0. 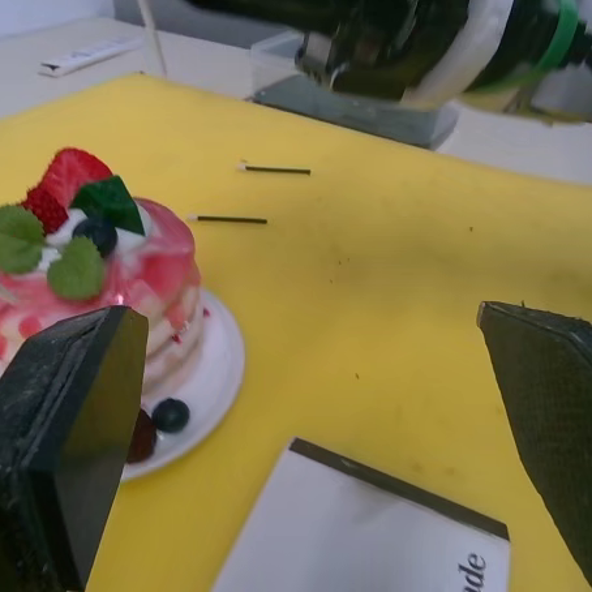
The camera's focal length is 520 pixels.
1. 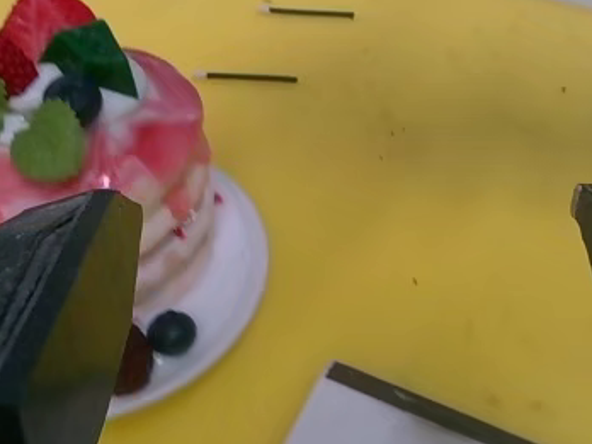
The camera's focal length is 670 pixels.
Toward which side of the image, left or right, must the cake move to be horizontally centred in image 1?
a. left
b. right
b
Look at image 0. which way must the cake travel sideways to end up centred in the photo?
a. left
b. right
b
